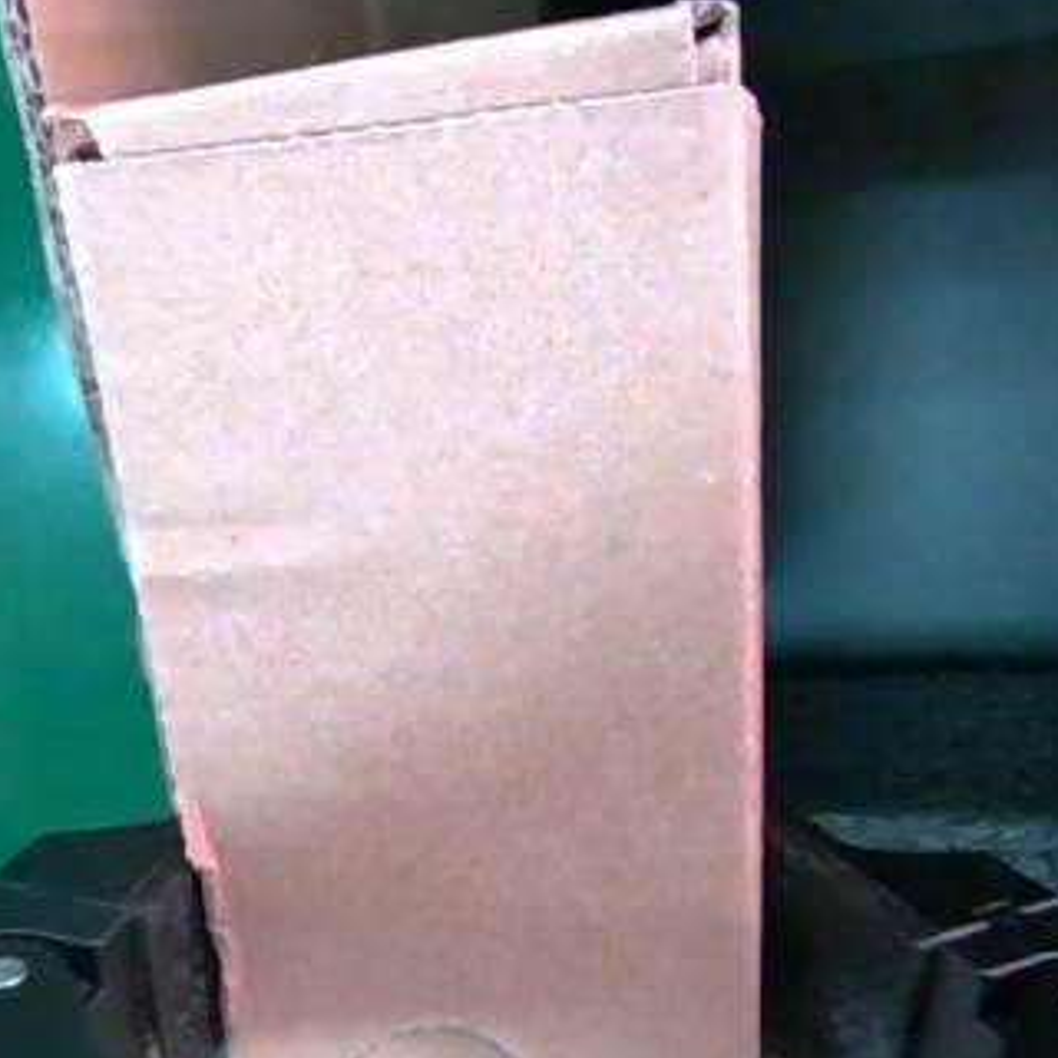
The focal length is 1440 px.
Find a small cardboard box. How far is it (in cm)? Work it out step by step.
Pixel: (451, 659)
Opposite edges: (173, 795), (761, 700)
Span in pixels = sqrt((761 - 173)**2 + (795 - 700)**2) = 596 px
Actual span ~ 5.4 cm
Depth = focal length * actual span / span in pixels = 1440 * 5.4 / 596 = 13.0 cm
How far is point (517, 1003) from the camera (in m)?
0.138
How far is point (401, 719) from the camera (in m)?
0.130
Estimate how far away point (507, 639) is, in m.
0.125
